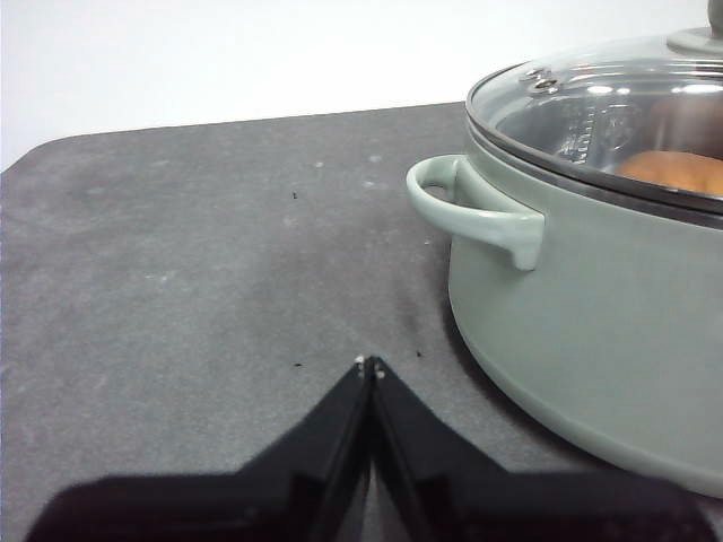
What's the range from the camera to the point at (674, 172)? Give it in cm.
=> 28
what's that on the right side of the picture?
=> a pot with a lid
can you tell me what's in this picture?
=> a pale green pot with a clear lid and something orange-brown inside sits on a dark grey surface, with a black gripper at the bottom of the view.
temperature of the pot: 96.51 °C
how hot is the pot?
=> the pot is at 96.51 °C.
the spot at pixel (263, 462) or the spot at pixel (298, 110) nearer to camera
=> spot at pixel (263, 462)
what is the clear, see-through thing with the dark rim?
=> a glass lid
